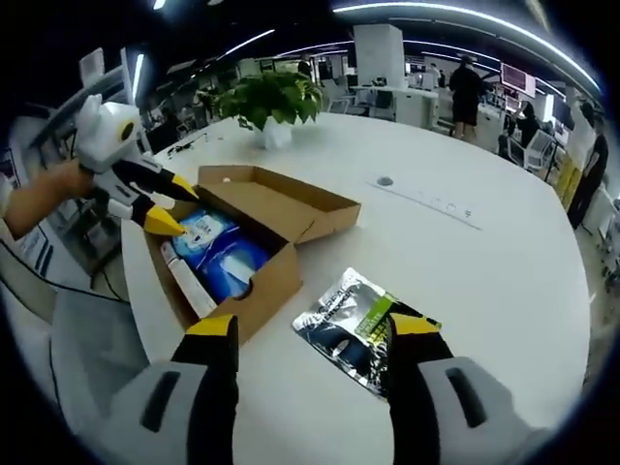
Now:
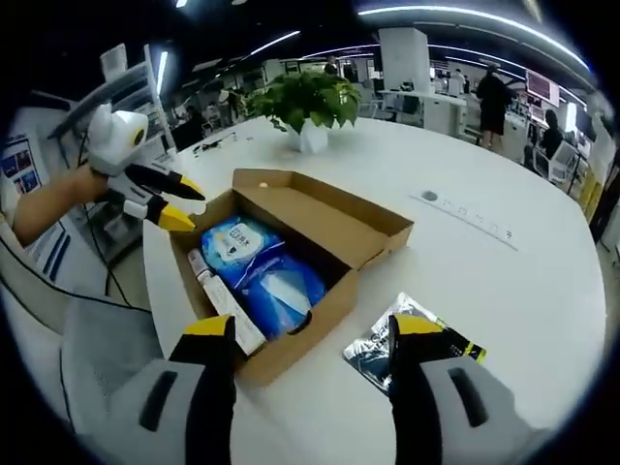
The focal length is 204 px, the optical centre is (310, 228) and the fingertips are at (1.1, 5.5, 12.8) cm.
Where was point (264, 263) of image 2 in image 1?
[224, 248]
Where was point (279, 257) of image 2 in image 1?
[236, 241]
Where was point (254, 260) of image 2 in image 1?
[212, 243]
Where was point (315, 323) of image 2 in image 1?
[258, 291]
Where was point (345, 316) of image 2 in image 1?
[296, 292]
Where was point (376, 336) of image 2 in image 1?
[324, 309]
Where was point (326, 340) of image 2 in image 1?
[278, 313]
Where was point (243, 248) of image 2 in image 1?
[206, 235]
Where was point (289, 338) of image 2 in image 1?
[234, 303]
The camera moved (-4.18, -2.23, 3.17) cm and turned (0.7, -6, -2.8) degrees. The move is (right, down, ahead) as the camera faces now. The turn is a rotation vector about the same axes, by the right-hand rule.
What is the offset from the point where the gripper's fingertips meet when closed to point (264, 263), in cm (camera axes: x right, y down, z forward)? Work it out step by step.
Match in image 1: (224, 248)
Lens distortion: too large to triangulate
Depth ≈ 26.8 cm
Right of the camera ≈ -6.3 cm
Down from the camera ≈ 4.7 cm
Offset = (right, down, depth) − fingertips = (-6.3, 4.7, 26.8) − (1.1, 5.5, 12.8) = (-7.4, -0.8, 14.0) cm
Is that point where the fingertips would close? no
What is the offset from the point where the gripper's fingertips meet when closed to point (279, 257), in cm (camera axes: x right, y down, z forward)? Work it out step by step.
Match in image 1: (236, 241)
Lens distortion: too large to triangulate
Depth ≈ 27.3 cm
Right of the camera ≈ -4.3 cm
Down from the camera ≈ 3.9 cm
Offset = (right, down, depth) − fingertips = (-4.3, 3.9, 27.3) − (1.1, 5.5, 12.8) = (-5.4, -1.6, 14.5) cm
Is that point where the fingertips would close? no
